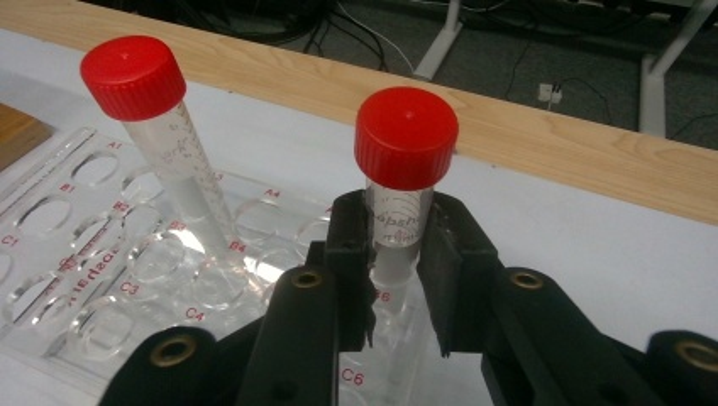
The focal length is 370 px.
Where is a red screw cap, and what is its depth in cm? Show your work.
Position in the image: (131, 73)
Edge pixels: (93, 95), (174, 61)
Size in pixels = √((174 - 93)² + (95 - 61)²) = 88 px
Physical size ≈ 2.0 cm
Depth = focal length · physical size / size in pixels = 370 · 2.0 / 88 = 8.4 cm
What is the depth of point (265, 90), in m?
0.32
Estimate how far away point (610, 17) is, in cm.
158.3
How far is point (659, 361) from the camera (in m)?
0.06
